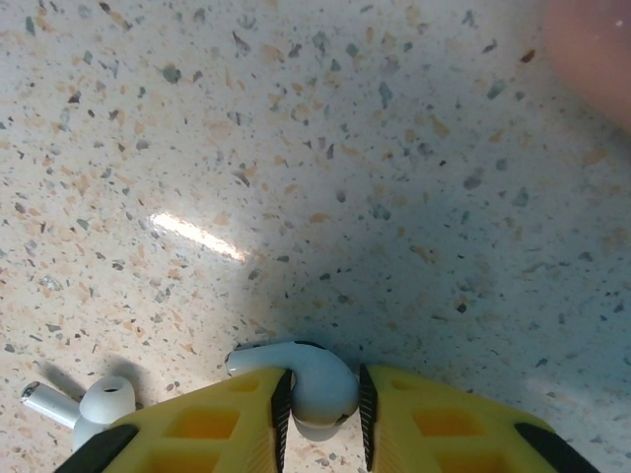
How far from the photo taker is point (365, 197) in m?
0.08

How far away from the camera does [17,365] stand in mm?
109

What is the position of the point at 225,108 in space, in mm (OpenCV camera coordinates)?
(-18, -26, 77)

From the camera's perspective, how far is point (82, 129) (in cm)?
8.3

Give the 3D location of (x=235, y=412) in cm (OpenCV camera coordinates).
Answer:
(-1.5, 3.0, 6.8)

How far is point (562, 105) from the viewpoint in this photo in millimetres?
67

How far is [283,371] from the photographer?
84 mm

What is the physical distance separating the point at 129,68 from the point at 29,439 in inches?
4.59

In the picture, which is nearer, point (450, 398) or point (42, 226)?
point (450, 398)

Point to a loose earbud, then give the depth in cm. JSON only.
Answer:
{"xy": [84, 404], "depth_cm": 9.7}

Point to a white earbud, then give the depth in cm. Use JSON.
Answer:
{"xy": [314, 379], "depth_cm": 8.4}

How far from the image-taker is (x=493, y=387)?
8.8 cm

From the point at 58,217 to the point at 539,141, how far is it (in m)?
0.10

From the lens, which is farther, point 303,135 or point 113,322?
point 113,322

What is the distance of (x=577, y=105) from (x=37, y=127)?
0.11m

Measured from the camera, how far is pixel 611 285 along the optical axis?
76 millimetres

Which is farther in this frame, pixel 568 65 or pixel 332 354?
pixel 332 354

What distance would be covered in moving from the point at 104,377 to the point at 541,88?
12.0 cm

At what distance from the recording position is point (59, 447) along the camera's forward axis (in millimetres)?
117
